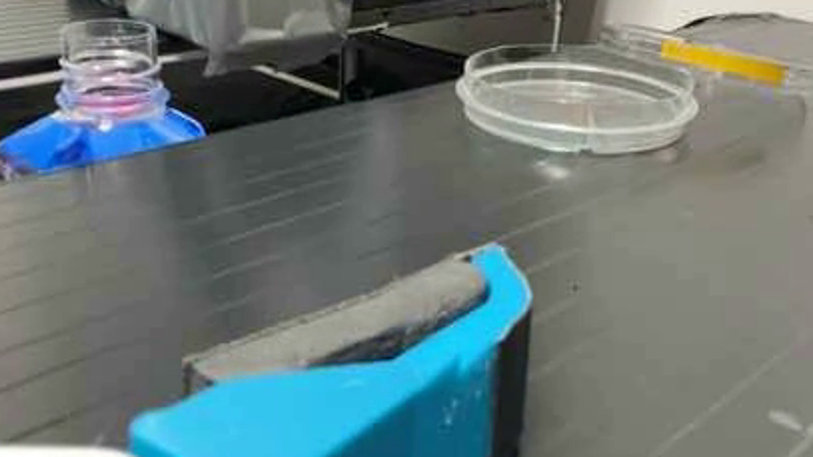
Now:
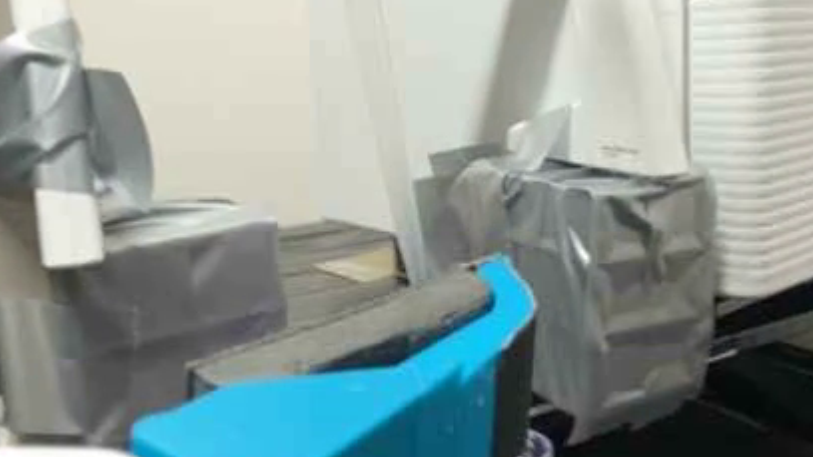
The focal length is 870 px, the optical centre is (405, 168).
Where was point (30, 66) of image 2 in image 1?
out of view
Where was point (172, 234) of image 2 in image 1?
out of view
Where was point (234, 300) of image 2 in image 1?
out of view
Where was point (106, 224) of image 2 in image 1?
out of view
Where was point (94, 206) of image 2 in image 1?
out of view
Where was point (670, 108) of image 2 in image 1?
out of view
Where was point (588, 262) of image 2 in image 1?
out of view
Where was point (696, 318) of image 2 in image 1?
out of view
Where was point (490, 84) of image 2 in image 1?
out of view
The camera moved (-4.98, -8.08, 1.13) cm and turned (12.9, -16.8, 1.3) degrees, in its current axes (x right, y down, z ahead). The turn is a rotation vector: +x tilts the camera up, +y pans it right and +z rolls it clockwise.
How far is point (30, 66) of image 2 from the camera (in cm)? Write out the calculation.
In image 1: out of view, so can't triangulate
Estimated depth ≈ 32.6 cm
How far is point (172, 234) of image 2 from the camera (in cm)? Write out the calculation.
In image 1: out of view, so can't triangulate
Estimated depth ≈ 36.0 cm
